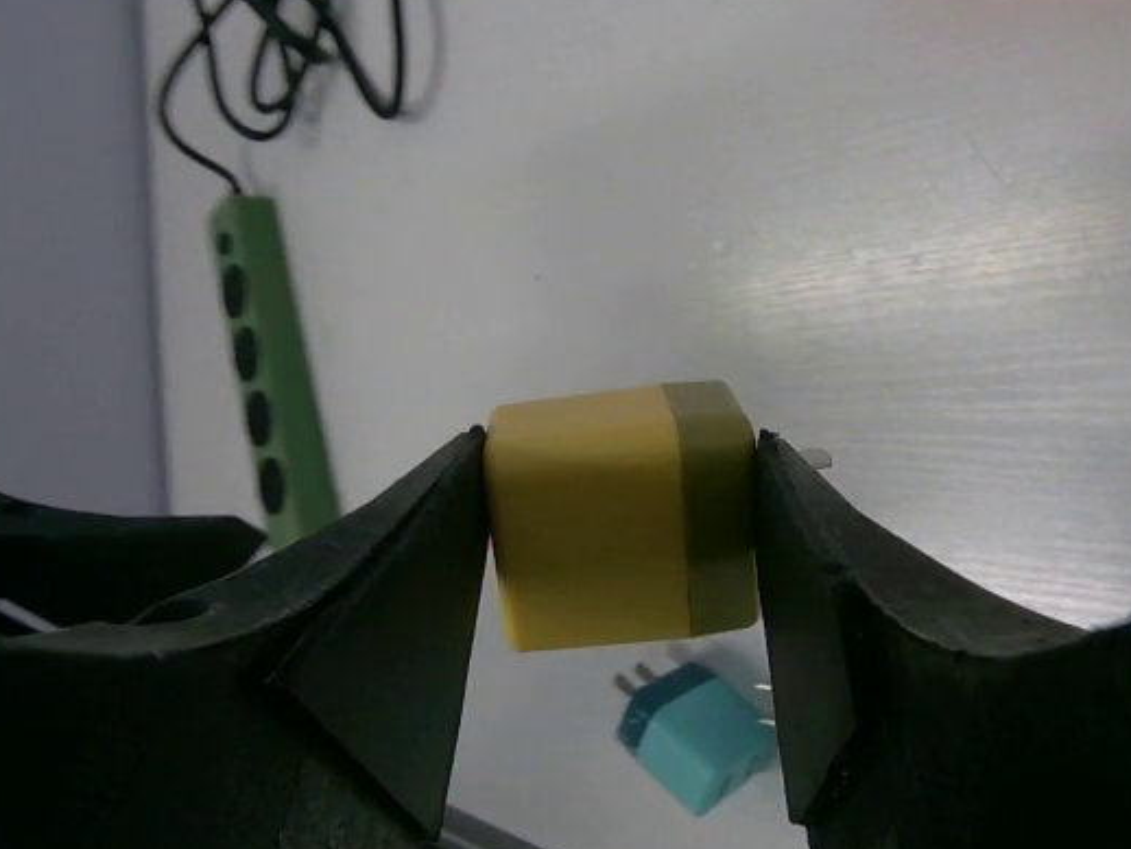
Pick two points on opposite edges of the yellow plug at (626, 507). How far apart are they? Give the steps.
Real size ≈ 4.2 cm
Edge pixels: (613, 391), (641, 641)
Size in pixels = √((641 - 613)² + (641 - 391)²) = 252 px
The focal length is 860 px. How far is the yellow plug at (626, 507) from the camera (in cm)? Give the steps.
Depth = focal length × real size / size in pixels = 860 × 4.2 / 252 = 14.3 cm
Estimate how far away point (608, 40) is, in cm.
37.9
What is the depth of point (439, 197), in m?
0.464
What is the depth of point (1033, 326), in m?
0.264
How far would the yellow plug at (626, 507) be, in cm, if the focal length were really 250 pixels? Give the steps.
Depth = focal length × real size / size in pixels = 250 × 4.2 / 252 = 4.2 cm
